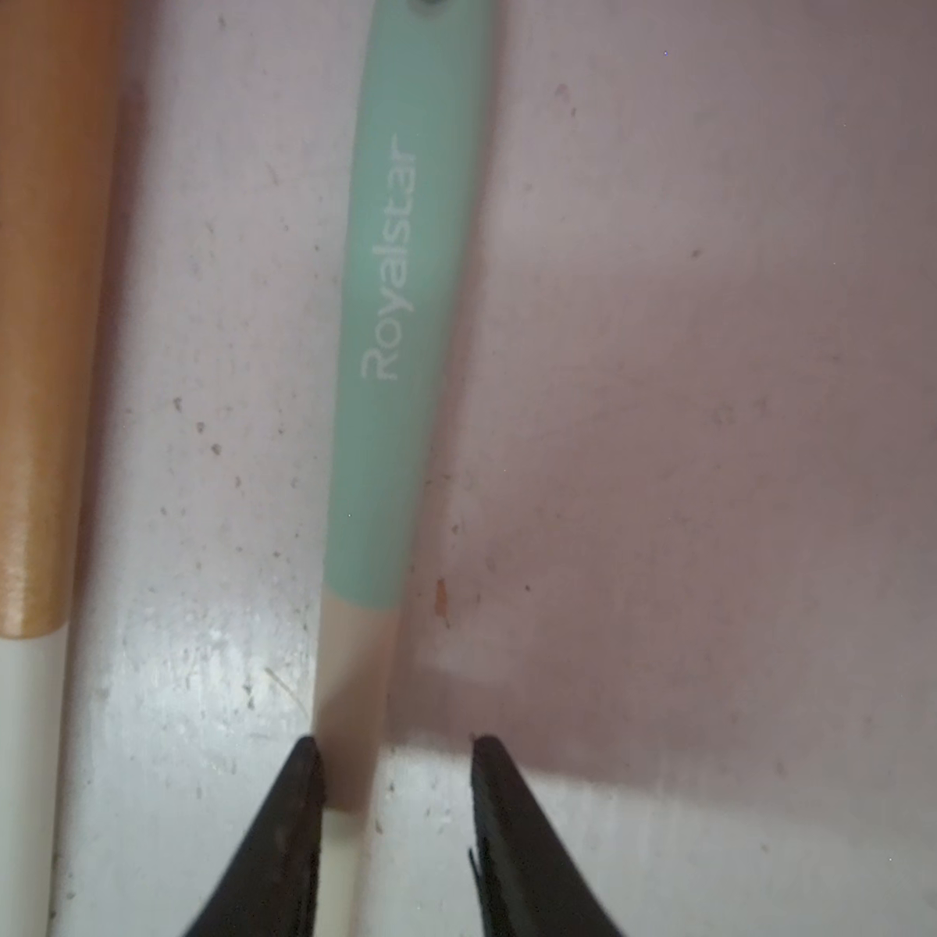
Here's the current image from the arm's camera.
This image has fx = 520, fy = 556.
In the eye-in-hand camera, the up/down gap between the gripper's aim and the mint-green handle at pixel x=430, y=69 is 10.3 cm up.
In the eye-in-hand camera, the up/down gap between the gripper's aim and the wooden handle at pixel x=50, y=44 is 10.7 cm up.
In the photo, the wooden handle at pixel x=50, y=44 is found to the left of the gripper.
